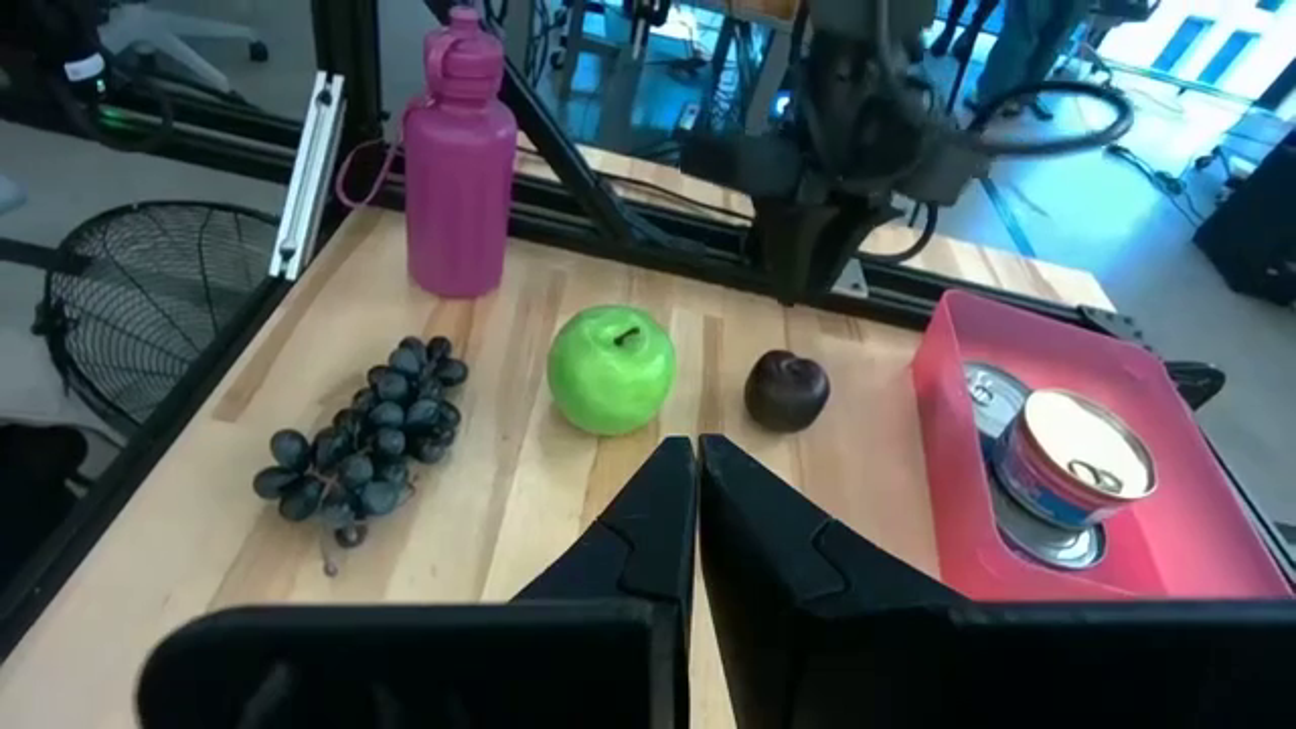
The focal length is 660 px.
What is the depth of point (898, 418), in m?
0.51
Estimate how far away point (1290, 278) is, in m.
2.75
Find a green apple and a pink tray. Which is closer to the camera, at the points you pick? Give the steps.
Green apple: pixel (614, 351), depth ≈ 39.5 cm
Pink tray: pixel (1185, 547), depth ≈ 44.5 cm
Compare the depths: 39.5 < 44.5
Closer to the camera: green apple
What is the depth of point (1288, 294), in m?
2.80
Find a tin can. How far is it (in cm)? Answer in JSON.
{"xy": [1074, 458], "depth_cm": 40.1}
